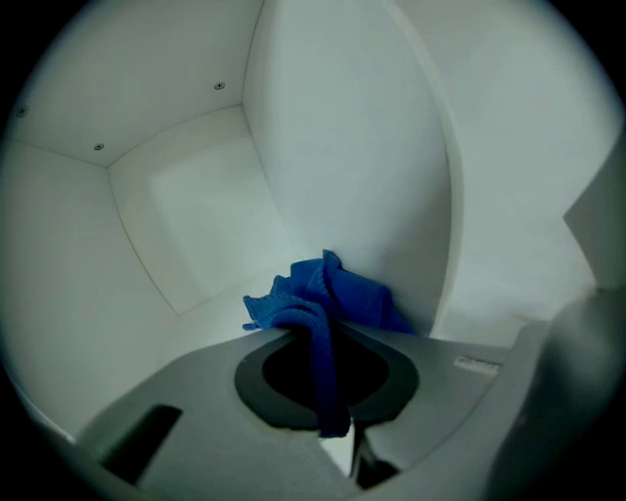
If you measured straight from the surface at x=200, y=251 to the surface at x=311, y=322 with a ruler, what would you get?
21.9 centimeters.
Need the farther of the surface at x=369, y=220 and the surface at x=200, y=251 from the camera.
The surface at x=200, y=251.
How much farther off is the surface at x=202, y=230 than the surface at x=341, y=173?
10.1 centimeters.
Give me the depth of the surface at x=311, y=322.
9.0 centimeters.
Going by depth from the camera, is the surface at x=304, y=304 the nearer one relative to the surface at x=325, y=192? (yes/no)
Yes.
